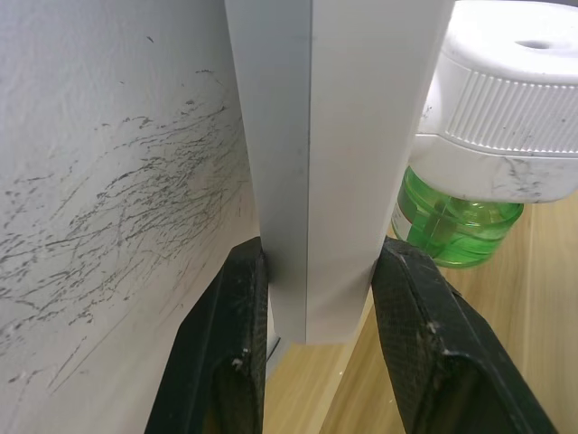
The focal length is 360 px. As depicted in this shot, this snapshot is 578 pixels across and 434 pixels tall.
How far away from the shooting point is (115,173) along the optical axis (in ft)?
0.273

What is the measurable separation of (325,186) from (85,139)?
5.0 centimetres

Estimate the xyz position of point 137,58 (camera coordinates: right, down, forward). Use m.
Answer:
(-0.032, -0.034, 0.077)

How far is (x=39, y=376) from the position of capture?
9.1 cm

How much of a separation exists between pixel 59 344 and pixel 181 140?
62mm

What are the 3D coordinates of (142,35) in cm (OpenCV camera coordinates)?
(-3.1, -3.8, 7.5)

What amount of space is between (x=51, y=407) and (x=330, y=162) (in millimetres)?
103

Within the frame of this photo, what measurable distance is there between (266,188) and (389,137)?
0.025 m

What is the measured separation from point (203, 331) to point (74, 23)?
0.197 feet

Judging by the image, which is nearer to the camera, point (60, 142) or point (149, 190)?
point (60, 142)

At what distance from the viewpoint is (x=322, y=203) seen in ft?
0.230

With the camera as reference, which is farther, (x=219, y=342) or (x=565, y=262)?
(x=565, y=262)

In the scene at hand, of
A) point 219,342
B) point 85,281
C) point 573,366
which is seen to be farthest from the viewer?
point 573,366

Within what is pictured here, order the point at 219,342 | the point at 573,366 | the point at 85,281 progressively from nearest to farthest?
the point at 219,342 → the point at 85,281 → the point at 573,366

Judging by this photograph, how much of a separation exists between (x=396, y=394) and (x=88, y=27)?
94 mm

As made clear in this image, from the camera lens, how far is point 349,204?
0.070m

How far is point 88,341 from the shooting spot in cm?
10.1

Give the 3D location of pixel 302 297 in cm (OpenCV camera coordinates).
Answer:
(0.4, 2.1, 9.3)

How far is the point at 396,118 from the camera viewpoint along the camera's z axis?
6.0 centimetres

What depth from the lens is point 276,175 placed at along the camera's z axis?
0.067m

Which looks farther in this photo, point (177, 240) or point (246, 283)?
point (177, 240)

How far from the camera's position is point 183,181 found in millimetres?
106

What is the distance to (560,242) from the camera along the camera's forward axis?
1.332 ft
